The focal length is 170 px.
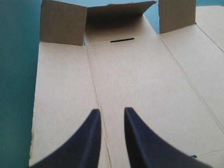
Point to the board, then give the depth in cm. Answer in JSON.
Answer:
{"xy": [140, 80], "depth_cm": 33.7}

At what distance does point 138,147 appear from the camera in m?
0.07

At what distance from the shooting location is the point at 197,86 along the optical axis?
0.33 metres

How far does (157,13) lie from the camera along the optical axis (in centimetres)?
50.7

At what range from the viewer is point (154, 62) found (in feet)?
1.21

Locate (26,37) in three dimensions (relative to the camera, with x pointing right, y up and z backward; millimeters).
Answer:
(-213, 97, -443)

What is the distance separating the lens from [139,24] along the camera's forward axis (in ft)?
1.55

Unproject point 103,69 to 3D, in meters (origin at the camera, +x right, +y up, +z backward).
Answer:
(-0.014, 0.013, -0.360)

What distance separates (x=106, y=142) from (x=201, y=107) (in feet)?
0.56

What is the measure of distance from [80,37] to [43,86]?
0.464 ft

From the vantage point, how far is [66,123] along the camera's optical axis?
279 mm

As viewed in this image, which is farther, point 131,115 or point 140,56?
point 140,56

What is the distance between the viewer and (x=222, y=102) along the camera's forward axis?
30.2 centimetres

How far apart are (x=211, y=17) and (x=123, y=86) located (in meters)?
0.35

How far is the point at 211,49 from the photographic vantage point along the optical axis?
39.5cm

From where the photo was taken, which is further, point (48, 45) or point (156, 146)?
point (48, 45)

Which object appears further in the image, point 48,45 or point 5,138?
point 48,45

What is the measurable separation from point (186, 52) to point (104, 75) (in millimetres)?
194
